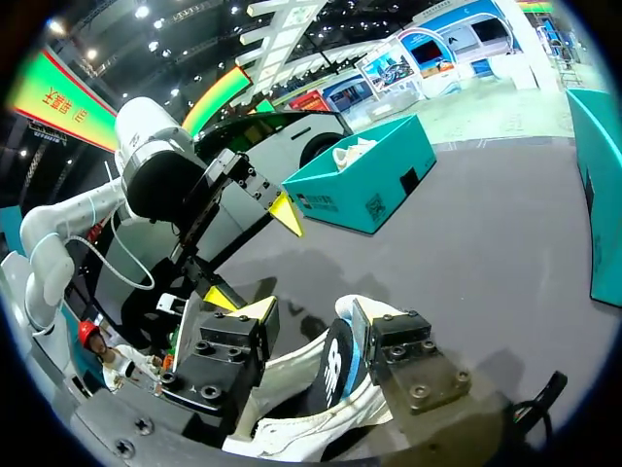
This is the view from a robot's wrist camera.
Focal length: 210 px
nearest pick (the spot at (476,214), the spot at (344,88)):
the spot at (476,214)
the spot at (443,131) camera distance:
258 centimeters
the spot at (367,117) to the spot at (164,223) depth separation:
380 centimeters
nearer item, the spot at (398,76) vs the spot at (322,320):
the spot at (322,320)
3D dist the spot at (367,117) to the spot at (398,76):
178 centimeters
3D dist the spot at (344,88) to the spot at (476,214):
761 centimeters
